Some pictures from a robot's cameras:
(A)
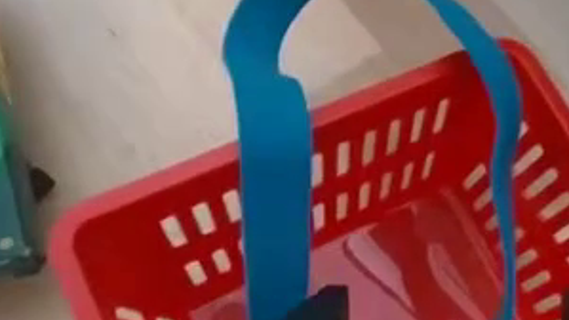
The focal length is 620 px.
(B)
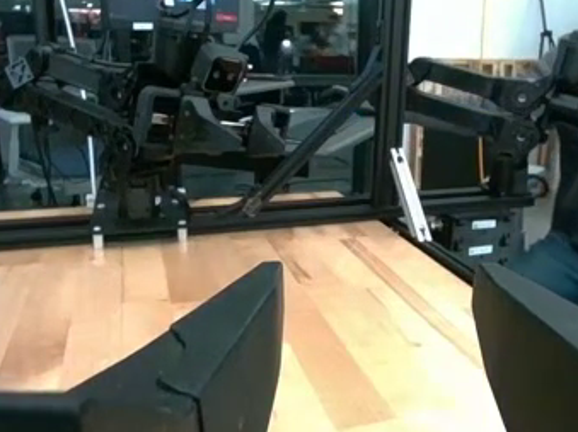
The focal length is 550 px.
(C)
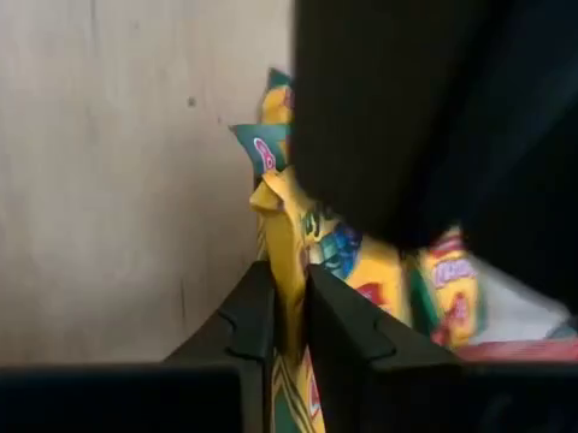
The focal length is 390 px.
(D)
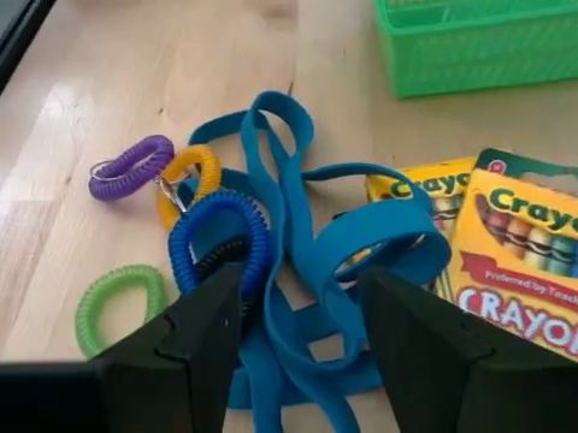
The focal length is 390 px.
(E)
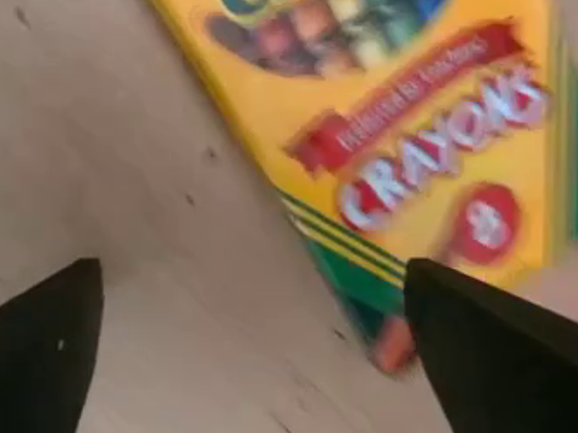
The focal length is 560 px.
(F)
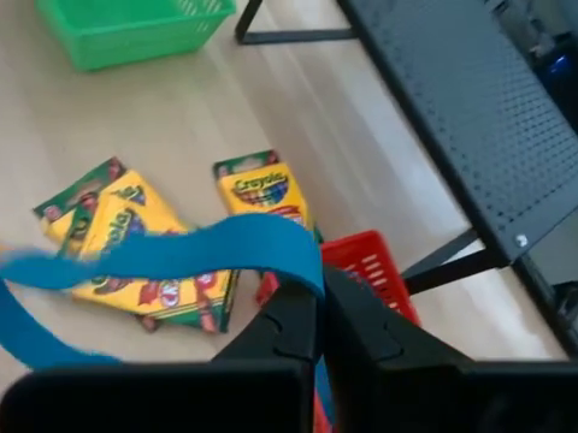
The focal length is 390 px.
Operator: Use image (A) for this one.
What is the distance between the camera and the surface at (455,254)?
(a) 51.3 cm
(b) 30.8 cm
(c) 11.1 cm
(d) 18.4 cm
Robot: (d)
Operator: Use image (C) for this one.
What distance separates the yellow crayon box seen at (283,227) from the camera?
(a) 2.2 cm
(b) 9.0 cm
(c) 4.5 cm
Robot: (b)
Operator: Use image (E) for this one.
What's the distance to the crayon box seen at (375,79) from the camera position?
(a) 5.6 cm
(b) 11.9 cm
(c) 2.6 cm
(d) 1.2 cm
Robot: (b)
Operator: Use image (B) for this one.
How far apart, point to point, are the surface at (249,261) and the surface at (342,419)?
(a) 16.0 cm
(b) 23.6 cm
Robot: (b)
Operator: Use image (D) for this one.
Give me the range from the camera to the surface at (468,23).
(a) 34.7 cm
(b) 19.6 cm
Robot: (b)
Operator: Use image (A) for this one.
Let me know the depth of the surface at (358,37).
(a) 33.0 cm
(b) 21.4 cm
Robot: (b)
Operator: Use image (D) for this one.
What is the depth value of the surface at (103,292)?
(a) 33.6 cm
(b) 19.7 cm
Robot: (b)
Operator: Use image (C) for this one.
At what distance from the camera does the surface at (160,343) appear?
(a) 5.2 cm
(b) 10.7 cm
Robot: (b)
